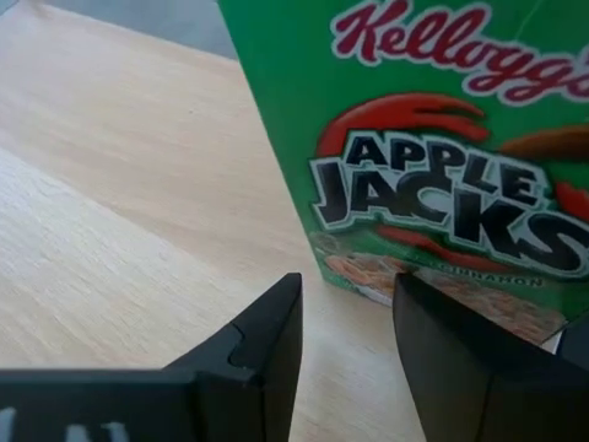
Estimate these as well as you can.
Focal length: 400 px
depth reading for the surface at (525, 308) (centimeters):
9
farthest of the surface at (128, 357) and the surface at (86, 125):
surface at (86, 125)
camera range to the surface at (145, 257) (centimeters):
17
viewer distance to the surface at (222, 84) (centimeters):
22
